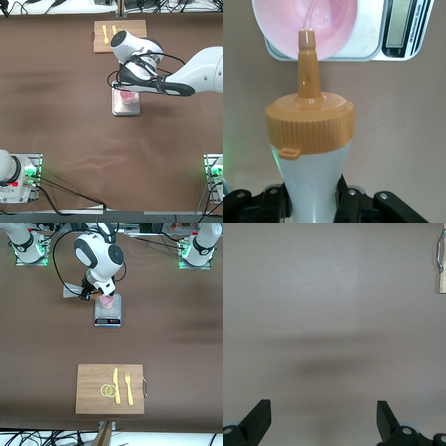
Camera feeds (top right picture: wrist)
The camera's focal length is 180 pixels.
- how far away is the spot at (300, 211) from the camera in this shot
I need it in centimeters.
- Close to 11.6 cm.
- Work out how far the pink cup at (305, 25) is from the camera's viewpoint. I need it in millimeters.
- The pink cup at (305, 25) sits about 197 mm away.
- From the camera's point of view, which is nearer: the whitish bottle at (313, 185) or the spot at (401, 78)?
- Going with the whitish bottle at (313, 185).
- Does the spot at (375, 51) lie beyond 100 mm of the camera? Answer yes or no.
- Yes.
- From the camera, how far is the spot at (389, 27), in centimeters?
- Roughly 22.1 cm from the viewpoint.
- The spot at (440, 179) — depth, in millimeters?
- 416 mm, roughly.
